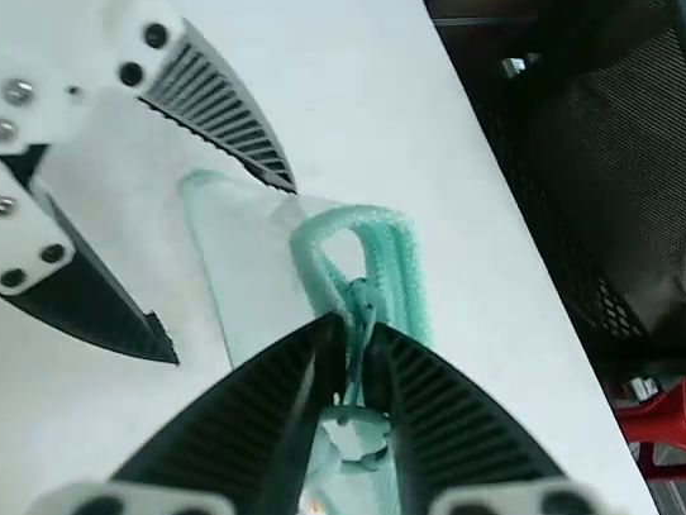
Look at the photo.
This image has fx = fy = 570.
1. Is point (361, 387) nearer the camera than point (267, 162), or is it the reverse?
point (361, 387)
2. How far from the camera would you say point (272, 505) is?
87 millimeters
3. How far back from the lens is point (186, 273)?
375 millimeters
